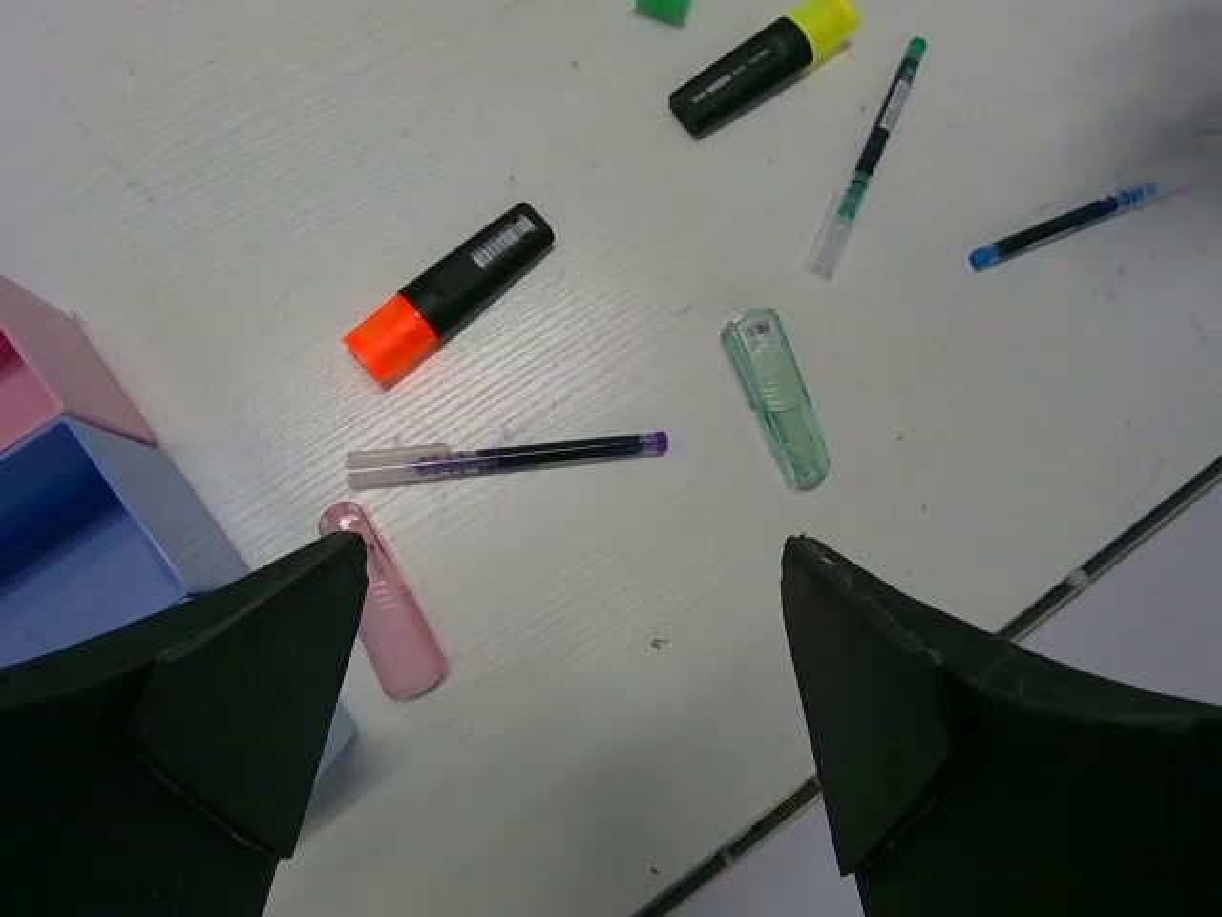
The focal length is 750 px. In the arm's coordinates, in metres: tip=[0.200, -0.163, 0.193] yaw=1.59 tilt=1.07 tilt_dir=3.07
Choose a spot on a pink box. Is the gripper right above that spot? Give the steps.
Pink box: pixel (52, 373)
Spot straight below the gripper: (524, 576)
Error right in the picture ≈ -0.170 m
Error up in the picture ≈ 0.068 m
Picture right, in the arm's axes = (cos(yaw), sin(yaw)) = (cos(1.59), sin(1.59)) = (-0.019, 1.000)
Picture up, in the arm's axes = (-sin(yaw), cos(yaw)) = (-1.000, -0.019)
Move = error right × picture right + error up × picture up = -0.170 × (-0.019, 1.000) + 0.068 × (-1.000, -0.019) = (-0.065, -0.171) m
Goal = tip + move = (0.200, -0.163) + (-0.065, -0.171) = (0.135, -0.334) m
Distance to move = √((-0.065)² + (-0.171)²) = 0.183 m
Lined up (within 0.02 m)? 0.183 ≥ 0.02, so no
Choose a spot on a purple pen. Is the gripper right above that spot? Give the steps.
Purple pen: pixel (417, 463)
Spot straight below the gripper: (524, 576)
Error right in the picture ≈ -0.048 m
Error up in the picture ≈ 0.049 m
Picture right, in the arm's axes = (cos(yaw), sin(yaw)) = (cos(1.59), sin(1.59)) = (-0.019, 1.000)
Picture up, in the arm's axes = (-sin(yaw), cos(yaw)) = (-1.000, -0.019)
Move = error right × picture right + error up × picture up = -0.048 × (-0.019, 1.000) + 0.049 × (-1.000, -0.019) = (-0.048, -0.049) m
Goal = tip + move = (0.200, -0.163) + (-0.048, -0.049) = (0.152, -0.212) m
Distance to move = √((-0.048)² + (-0.049)²) = 0.069 m
Lined up (within 0.02 m)? 0.069 ≥ 0.02, so no
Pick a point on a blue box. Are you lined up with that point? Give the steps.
Blue box: pixel (107, 535)
Spot straight below the gripper: (524, 576)
Error right in the picture ≈ -0.172 m
Error up in the picture ≈ 0.015 m
Picture right, in the arm's axes = (cos(yaw), sin(yaw)) = (cos(1.59), sin(1.59)) = (-0.019, 1.000)
Picture up, in the arm's axes = (-sin(yaw), cos(yaw)) = (-1.000, -0.019)
Move = error right × picture right + error up × picture up = -0.172 × (-0.019, 1.000) + 0.015 × (-1.000, -0.019) = (-0.012, -0.172) m
Goal = tip + move = (0.200, -0.163) + (-0.012, -0.172) = (0.188, -0.335) m
Distance to move = √((-0.012)² + (-0.172)²) = 0.172 m
Lined up (within 0.02 m)? 0.172 ≥ 0.02, so no
